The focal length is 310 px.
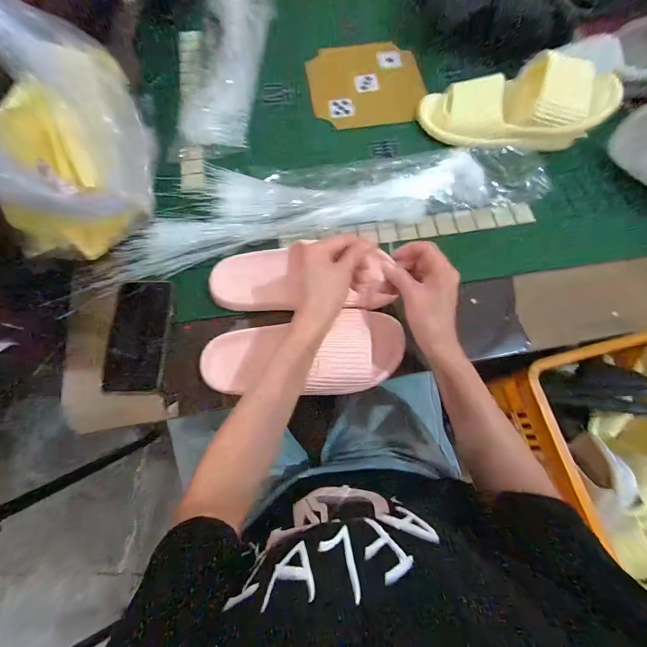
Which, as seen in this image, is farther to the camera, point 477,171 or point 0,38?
point 477,171

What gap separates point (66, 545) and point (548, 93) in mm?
1386

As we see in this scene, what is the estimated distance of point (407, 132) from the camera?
0.546 metres

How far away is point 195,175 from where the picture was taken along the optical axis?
51.3 cm

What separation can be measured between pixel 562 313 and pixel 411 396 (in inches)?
15.64

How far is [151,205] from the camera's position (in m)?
0.468

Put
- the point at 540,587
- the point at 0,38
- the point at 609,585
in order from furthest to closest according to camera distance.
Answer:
the point at 0,38, the point at 540,587, the point at 609,585

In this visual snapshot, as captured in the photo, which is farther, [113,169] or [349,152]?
[349,152]

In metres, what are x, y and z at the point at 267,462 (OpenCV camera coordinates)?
(-0.058, 0.143, 0.317)

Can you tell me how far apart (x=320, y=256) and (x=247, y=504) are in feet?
0.851

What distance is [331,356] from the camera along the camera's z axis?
1.198ft

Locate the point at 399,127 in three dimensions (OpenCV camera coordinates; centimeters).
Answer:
(13.6, -34.9, 54.9)

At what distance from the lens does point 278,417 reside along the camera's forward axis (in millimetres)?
320

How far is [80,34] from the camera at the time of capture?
40.8 cm

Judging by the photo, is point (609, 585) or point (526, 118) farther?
point (526, 118)

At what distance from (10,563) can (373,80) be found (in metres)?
1.351

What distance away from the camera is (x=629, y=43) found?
516 millimetres

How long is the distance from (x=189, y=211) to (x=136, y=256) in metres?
0.108

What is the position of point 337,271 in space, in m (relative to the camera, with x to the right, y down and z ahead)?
(0.016, -0.056, 0.333)

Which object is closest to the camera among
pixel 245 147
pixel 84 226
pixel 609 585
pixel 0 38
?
pixel 609 585

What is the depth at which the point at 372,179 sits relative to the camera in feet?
1.603

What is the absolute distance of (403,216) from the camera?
0.475 meters

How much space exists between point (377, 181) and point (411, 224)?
0.086 m
